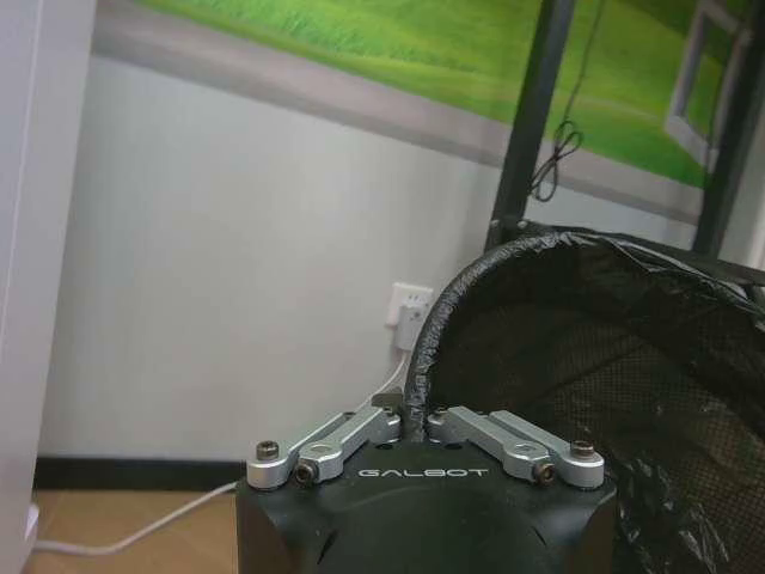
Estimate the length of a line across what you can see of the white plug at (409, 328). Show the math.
True size ≈ 9.1 cm
Opposite edges: (404, 351), (415, 304)
Apparent size = √((415 - 404)² + (351 - 304)²) = 48 px
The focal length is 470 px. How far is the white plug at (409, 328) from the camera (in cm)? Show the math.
Distance from the camera = focal length × true size / apparent size = 470 × 9.1 / 48 = 89.1 cm
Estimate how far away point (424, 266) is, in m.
0.91
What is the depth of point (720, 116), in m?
1.07
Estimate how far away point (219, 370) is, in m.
0.82
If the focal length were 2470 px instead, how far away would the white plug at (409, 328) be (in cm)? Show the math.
Distance from the camera = focal length × true size / apparent size = 2470 × 9.1 / 48 = 468.3 cm
